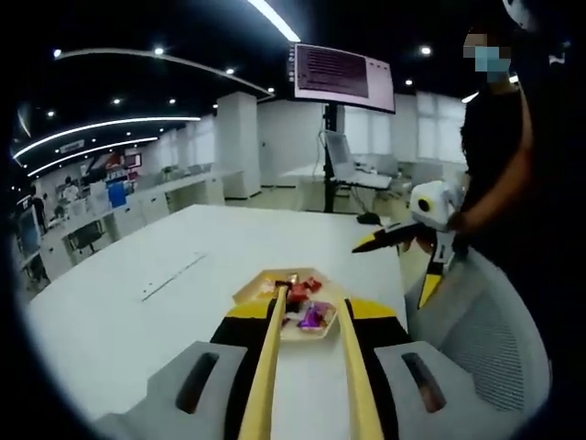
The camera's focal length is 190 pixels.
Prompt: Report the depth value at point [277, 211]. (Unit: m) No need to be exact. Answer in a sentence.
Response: Seen from the camera, point [277, 211] lies at a depth of 0.96 m.

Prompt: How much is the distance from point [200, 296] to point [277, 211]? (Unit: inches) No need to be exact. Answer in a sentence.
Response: The distance from point [200, 296] to point [277, 211] is 25 in.

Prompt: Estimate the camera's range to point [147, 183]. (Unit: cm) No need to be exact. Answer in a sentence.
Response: Along the camera's viewing axis, point [147, 183] is 290 cm out.

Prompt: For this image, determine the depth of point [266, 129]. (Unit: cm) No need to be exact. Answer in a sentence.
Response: From the lens, point [266, 129] is about 469 cm away.

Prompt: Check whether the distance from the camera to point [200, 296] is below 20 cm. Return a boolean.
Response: False

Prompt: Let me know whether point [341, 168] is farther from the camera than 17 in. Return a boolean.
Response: True

